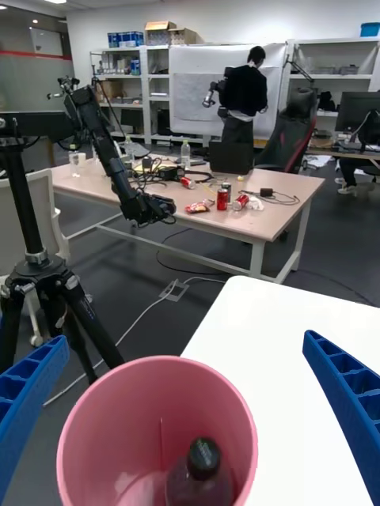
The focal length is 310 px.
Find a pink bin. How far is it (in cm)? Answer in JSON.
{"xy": [126, 436], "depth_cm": 34.0}
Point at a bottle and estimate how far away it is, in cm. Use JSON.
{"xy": [203, 475], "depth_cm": 25.7}
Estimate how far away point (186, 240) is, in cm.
289.5
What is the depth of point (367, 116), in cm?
287.1
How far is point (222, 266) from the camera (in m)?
2.174
